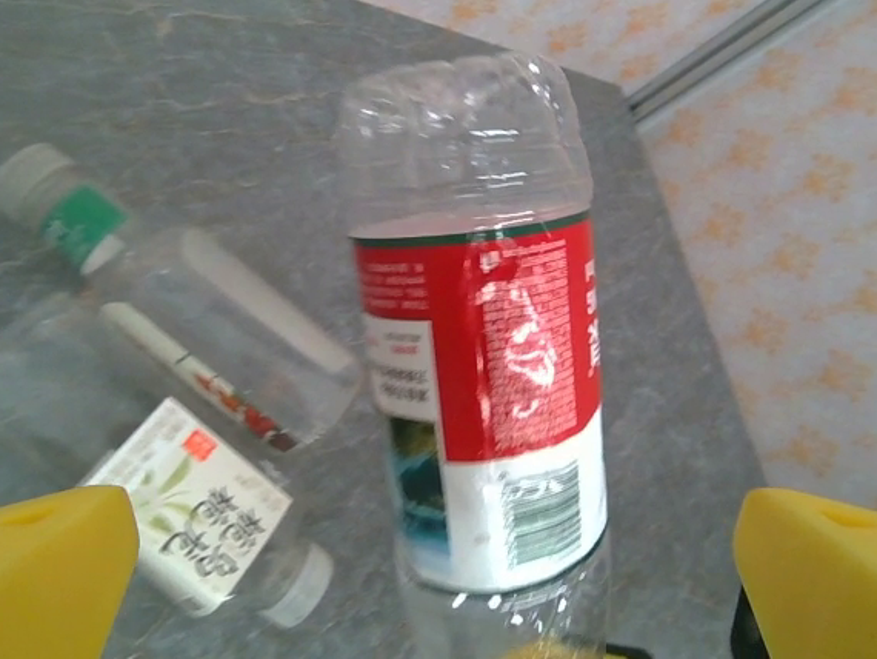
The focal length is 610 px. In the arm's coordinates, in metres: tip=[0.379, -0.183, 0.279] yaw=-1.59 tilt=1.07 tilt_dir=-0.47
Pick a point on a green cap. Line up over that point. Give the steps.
Green cap: at (85, 224)
Where the gripper would land: (92, 567)
Gap right in the image: about -0.045 m
Gap up in the image: about 0.151 m
Image right, in the arm's axes = (cos(yaw), sin(yaw)) = (cos(-1.59), sin(-1.59)) = (-0.019, -1.000)
Image up, in the arm's axes = (-sin(yaw), cos(yaw)) = (1.000, -0.019)
Move = gap right * image right + gap up * image up = -0.045 * (-0.019, -1.000) + 0.151 * (1.000, -0.019) = (0.152, 0.042) m
New position = tip + move = (0.379, -0.183) + (0.152, 0.042) = (0.531, -0.141) m
Distance to move = sqrt(0.152^2 + 0.042^2) = 0.158 m
Lined up already (within 0.02 m)? 0.158 >= 0.02, so no
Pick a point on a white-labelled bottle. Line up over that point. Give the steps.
White-labelled bottle: at (194, 513)
Where the gripper would land: (92, 567)
Gap right in the image: about 0.029 m
Gap up in the image: about 0.023 m
Image right, in the arm's axes = (cos(yaw), sin(yaw)) = (cos(-1.59), sin(-1.59)) = (-0.019, -1.000)
Image up, in the arm's axes = (-sin(yaw), cos(yaw)) = (1.000, -0.019)
Move = gap right * image right + gap up * image up = 0.029 * (-0.019, -1.000) + 0.023 * (1.000, -0.019) = (0.022, -0.029) m
New position = tip + move = (0.379, -0.183) + (0.022, -0.029) = (0.401, -0.212) m
Distance to move = sqrt(0.022^2 + (-0.029)^2) = 0.036 m
Lined up already (within 0.02 m)? 0.036 >= 0.02, so no
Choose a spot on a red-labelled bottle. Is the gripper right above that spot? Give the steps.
Red-labelled bottle: at (482, 336)
Where the gripper would land: (92, 567)
Gap right in the image: about 0.025 m
Gap up in the image: about 0.041 m
Image right, in the arm's axes = (cos(yaw), sin(yaw)) = (cos(-1.59), sin(-1.59)) = (-0.019, -1.000)
Image up, in the arm's axes = (-sin(yaw), cos(yaw)) = (1.000, -0.019)
Move = gap right * image right + gap up * image up = 0.025 * (-0.019, -1.000) + 0.041 * (1.000, -0.019) = (0.041, -0.026) m
New position = tip + move = (0.379, -0.183) + (0.041, -0.026) = (0.420, -0.209) m
Distance to move = sqrt(0.041^2 + (-0.026)^2) = 0.049 m
Lined up (within 0.02 m)? 0.049 >= 0.02, so no
